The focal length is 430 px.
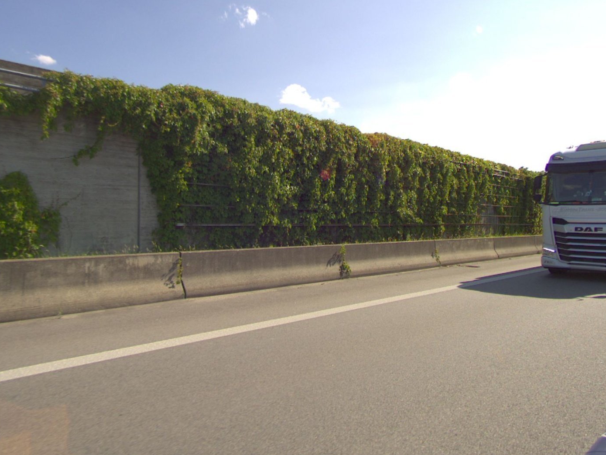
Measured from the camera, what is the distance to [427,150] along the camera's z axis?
1813 cm

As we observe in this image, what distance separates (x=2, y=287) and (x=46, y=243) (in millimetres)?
2322

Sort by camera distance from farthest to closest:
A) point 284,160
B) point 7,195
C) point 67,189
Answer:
point 284,160 > point 67,189 > point 7,195

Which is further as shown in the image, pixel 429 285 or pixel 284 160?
pixel 284 160

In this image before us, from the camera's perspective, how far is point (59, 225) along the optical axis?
28.0ft

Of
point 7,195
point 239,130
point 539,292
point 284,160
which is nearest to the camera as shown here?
point 7,195

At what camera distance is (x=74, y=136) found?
872cm

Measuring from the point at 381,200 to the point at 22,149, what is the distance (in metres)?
11.5

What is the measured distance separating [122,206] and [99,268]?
2.56m

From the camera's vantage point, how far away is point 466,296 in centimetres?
917

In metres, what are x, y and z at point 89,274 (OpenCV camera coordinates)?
(-3.67, 0.78, 7.16)

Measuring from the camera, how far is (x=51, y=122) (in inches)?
320

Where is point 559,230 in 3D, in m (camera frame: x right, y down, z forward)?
(7.11, 0.08, 12.67)

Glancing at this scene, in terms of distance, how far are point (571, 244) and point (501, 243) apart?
7.15 meters

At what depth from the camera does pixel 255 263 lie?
9.74m

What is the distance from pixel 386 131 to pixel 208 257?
972 centimetres

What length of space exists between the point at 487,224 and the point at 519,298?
1510cm

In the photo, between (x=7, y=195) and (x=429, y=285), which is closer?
(x=7, y=195)

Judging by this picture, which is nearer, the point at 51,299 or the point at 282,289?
the point at 51,299

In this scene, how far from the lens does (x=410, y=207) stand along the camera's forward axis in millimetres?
17145

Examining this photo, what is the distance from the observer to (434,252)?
50.4 feet

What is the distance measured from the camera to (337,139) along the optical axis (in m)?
13.9

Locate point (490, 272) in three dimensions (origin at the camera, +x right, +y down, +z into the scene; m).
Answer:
(5.55, 1.29, 13.45)
